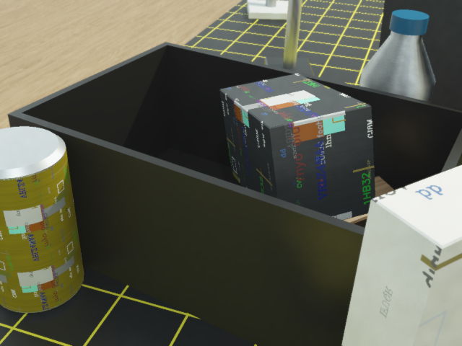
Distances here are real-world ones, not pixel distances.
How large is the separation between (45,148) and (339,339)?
22.4cm

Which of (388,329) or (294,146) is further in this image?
(294,146)

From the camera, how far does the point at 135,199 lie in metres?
0.377

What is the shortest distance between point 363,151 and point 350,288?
97 mm

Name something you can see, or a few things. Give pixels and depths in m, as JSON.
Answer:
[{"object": "box", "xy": [302, 144], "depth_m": 0.353}]

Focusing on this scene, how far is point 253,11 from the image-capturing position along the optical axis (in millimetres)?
1043

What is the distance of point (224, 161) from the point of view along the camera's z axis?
22.79 inches

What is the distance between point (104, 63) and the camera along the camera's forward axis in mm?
3166

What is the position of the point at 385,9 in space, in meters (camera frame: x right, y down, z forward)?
(0.154, -0.163, 0.550)

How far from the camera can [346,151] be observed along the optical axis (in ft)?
1.193

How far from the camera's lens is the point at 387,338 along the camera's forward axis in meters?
0.245

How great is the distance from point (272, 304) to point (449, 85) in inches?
12.96

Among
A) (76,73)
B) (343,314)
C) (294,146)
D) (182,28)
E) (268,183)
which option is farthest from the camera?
(182,28)

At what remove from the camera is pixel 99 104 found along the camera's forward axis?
48.3 cm

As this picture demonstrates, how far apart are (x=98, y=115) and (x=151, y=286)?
16.4 cm

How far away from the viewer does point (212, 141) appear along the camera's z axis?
1.885 ft

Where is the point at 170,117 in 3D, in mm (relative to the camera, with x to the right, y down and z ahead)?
(-64, -60, 588)

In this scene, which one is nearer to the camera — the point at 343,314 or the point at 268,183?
the point at 343,314
